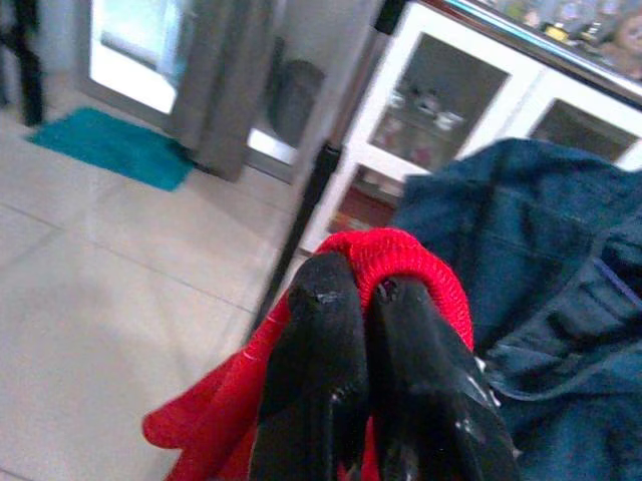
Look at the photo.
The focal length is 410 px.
point (426, 95) depth estimate	1.056 m
camera range to point (558, 20)	1.073 m
depth of point (62, 329)	0.899 m
